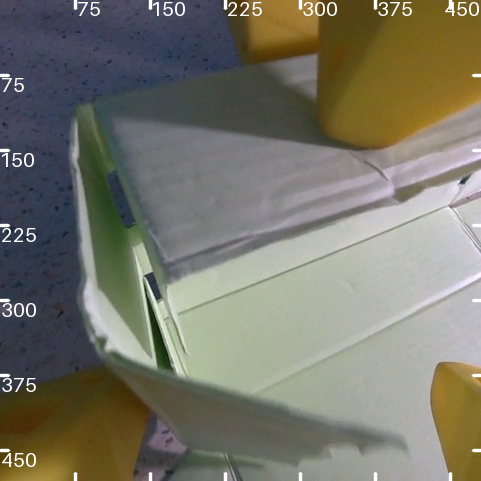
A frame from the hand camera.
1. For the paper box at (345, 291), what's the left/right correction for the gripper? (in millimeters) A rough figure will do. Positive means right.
23
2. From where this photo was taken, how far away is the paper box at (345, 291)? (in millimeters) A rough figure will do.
166
